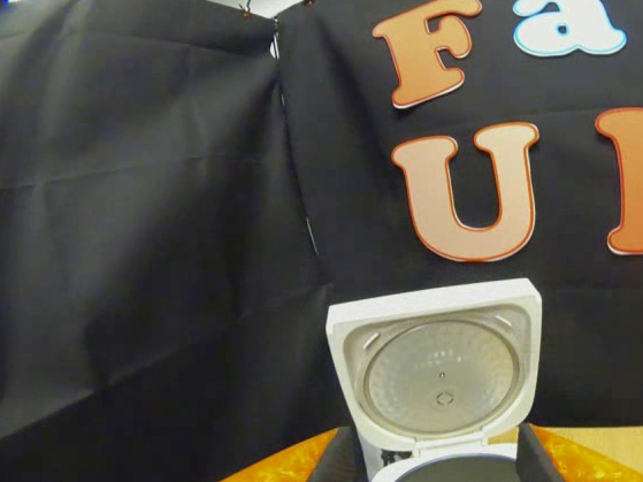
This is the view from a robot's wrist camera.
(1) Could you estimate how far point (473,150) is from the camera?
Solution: 69.0 cm.
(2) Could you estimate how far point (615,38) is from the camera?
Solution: 43.9 cm.
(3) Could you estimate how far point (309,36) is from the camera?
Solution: 97.1 cm.
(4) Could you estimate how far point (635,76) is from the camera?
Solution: 43.0 cm.
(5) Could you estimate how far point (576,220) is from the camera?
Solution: 55.1 cm.
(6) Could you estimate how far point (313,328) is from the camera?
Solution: 96.6 cm.
